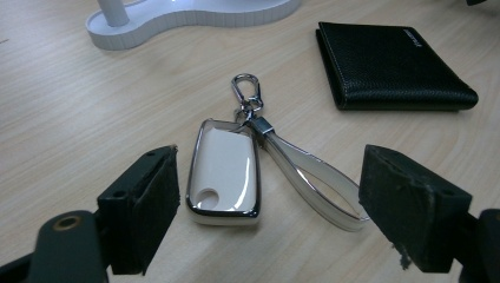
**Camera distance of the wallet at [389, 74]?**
Close to 19.6 cm.

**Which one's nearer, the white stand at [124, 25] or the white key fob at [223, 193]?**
That's the white key fob.

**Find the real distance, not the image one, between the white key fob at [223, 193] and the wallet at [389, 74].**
They're about 15.6 cm apart.

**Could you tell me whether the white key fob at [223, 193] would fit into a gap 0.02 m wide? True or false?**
False.

